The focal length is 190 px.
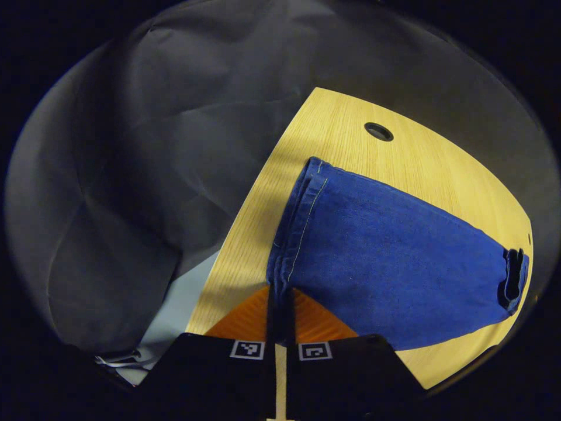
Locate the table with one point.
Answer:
[340, 128]

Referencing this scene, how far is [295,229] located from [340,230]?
0.129 feet

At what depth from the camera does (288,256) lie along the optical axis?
5.69 inches

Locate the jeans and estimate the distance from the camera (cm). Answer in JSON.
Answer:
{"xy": [393, 257], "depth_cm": 14.4}

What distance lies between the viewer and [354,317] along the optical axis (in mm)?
118

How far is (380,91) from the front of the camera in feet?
0.972

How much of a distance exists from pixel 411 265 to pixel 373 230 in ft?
0.190

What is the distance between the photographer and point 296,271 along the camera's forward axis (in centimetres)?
13.9

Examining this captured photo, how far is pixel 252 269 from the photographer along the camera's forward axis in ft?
0.464

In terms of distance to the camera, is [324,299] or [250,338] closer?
[250,338]

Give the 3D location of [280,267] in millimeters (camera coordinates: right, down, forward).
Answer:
(0, 50, 140)

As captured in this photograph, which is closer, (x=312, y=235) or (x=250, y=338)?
(x=250, y=338)

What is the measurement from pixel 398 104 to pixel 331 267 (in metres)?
0.446

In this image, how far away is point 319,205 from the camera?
0.168 meters

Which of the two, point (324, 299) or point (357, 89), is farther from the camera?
point (357, 89)

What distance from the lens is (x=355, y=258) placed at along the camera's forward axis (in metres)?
0.144

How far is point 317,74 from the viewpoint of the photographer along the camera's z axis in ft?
0.984

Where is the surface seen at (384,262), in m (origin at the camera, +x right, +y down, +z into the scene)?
(0.093, 0.052, 0.143)

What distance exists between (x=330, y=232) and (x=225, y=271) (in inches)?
3.77
